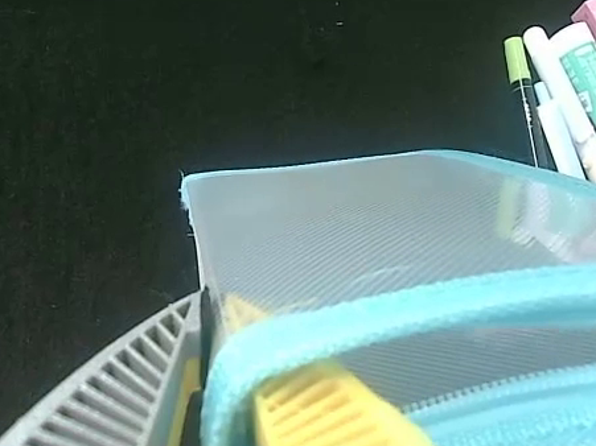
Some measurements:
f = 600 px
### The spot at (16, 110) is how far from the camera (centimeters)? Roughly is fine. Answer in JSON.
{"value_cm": 31}

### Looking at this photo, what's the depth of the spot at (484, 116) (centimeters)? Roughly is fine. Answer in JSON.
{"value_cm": 32}

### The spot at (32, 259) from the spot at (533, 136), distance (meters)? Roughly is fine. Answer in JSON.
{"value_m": 0.26}

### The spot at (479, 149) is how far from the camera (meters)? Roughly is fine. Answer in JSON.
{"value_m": 0.32}

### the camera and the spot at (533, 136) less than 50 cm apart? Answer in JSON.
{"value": true}

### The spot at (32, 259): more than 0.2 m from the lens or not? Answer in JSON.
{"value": true}

